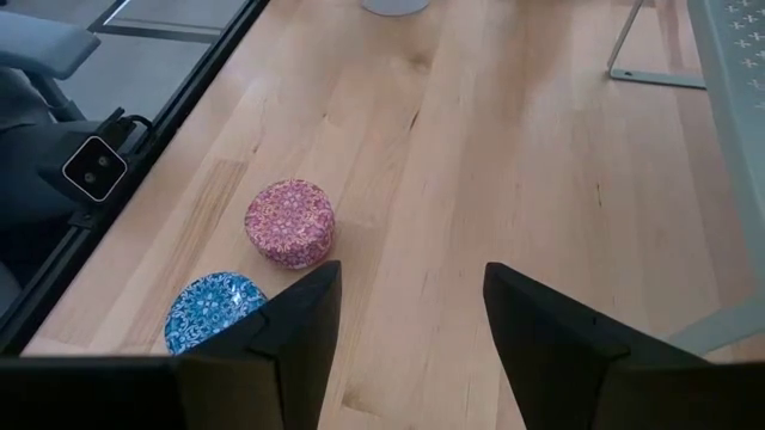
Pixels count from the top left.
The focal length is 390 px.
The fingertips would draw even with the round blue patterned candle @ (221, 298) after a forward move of 11.4 centimetres.
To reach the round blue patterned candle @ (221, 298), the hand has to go left.
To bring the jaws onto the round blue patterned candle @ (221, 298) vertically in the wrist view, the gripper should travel 8.1 centimetres down.
